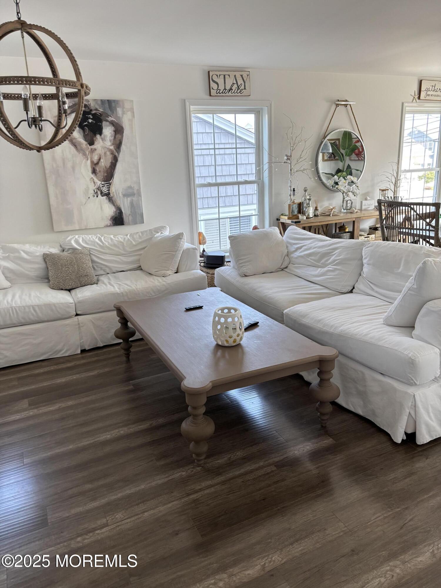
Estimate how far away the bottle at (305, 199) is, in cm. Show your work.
Endpoints: (304, 186), (305, 214)
Physical size: about 33.7 cm
Size in the image = sqrt((305 - 304)^2 + (214 - 186)^2) = 28 px
Focal length: about 440 px
Distance = focal length * physical size / size in the image = 440 * 33.7 / 28 = 529.6 cm
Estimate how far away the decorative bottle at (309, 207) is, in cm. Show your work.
Endpoints: (309, 194), (309, 218)
Physical size: about 28.7 cm
Size in the image = 218 - 194 = 24 px
Distance = focal length * physical size / size in the image = 440 * 28.7 / 24 = 526.2 cm
